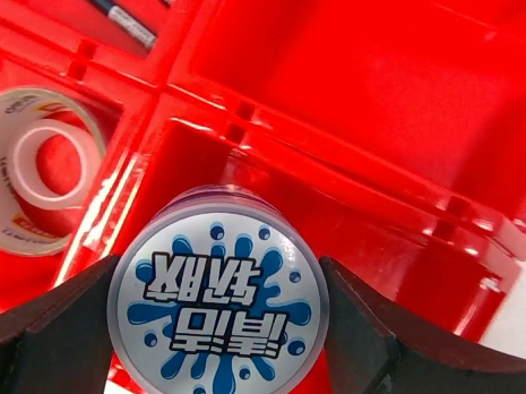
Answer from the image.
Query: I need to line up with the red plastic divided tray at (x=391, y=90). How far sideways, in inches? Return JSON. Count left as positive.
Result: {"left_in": -4}
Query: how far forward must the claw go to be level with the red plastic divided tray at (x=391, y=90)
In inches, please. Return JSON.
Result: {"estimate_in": 5}
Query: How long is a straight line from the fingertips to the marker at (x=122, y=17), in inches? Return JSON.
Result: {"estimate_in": 7}
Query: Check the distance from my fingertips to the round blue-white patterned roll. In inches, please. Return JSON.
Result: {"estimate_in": 1}
